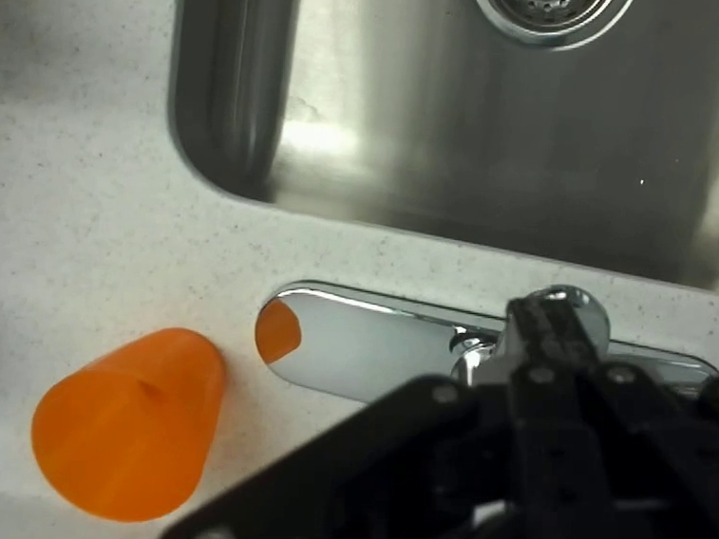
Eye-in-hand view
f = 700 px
Query: Looking at this photo, what's the depth of the surface at x=421, y=113? Roughly is fine.
Result: 49 cm
Query: distance from camera to the surface at x=349, y=344? Roughly is fine.
Result: 37 cm
Query: Can you tell how far the surface at x=346, y=13 is from the camera? Roughly is fine.
Result: 47 cm
